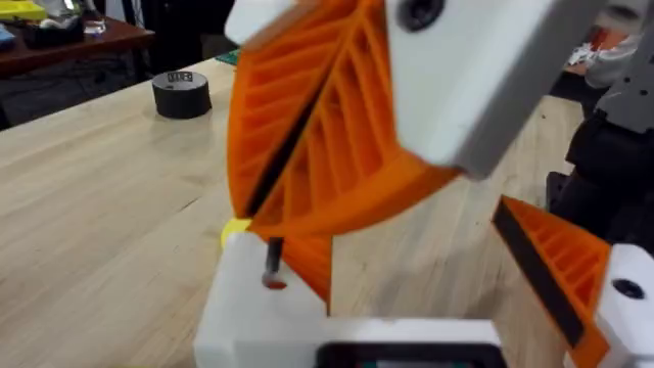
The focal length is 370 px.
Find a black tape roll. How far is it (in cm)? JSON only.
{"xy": [180, 87], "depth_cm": 57.5}
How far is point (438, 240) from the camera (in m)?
0.416
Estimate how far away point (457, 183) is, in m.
0.515
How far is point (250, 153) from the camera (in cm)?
13.6
